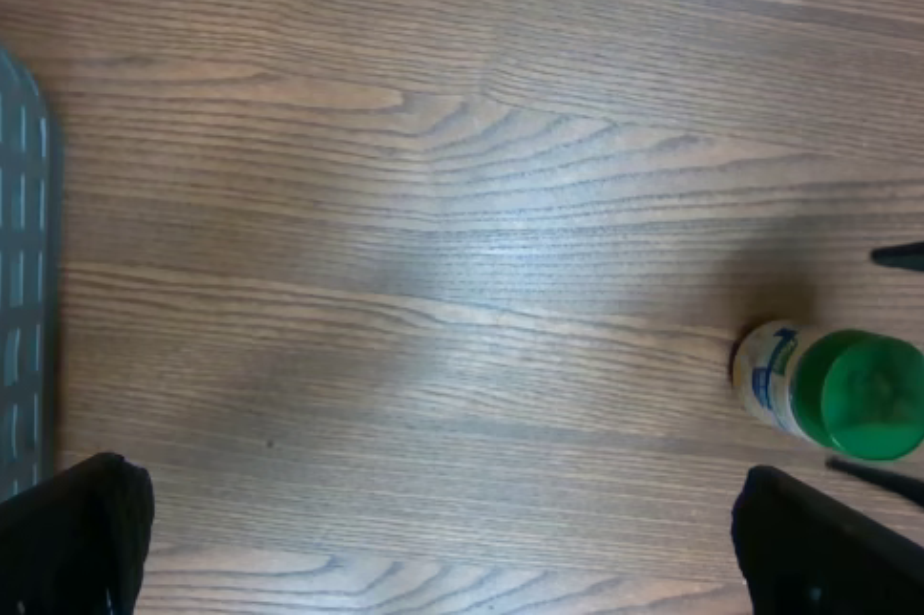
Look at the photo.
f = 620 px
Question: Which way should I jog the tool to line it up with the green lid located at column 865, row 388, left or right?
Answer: right

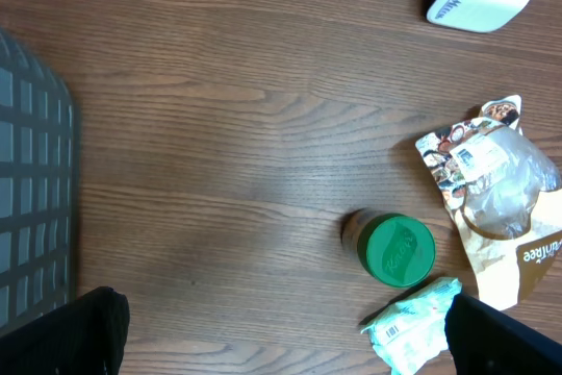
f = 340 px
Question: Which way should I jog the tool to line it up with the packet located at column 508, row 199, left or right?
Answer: right

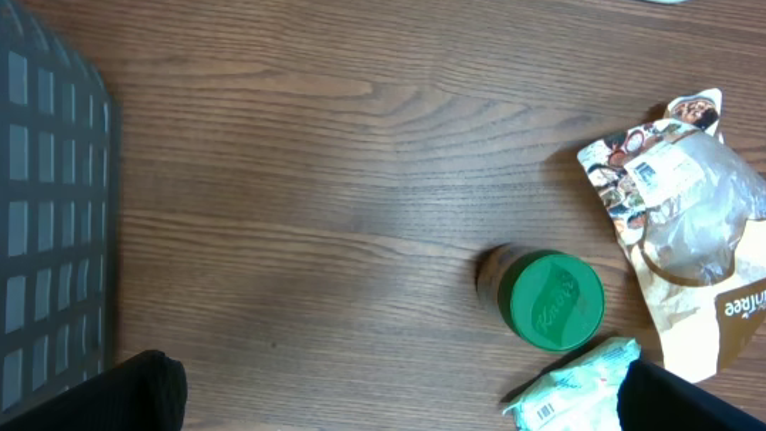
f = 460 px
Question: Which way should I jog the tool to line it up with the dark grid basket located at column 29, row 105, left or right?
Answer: left

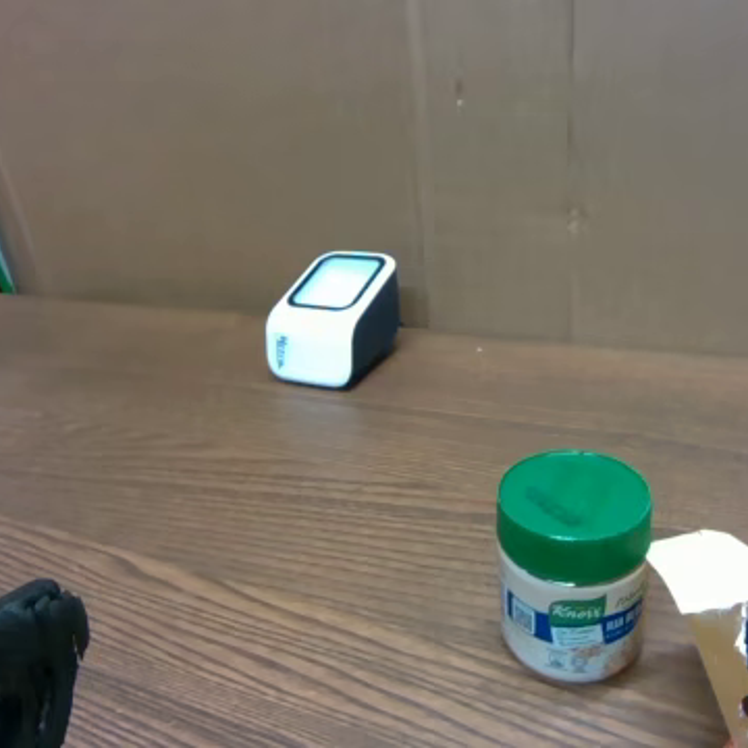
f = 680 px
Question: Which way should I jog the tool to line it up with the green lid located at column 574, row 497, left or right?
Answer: right

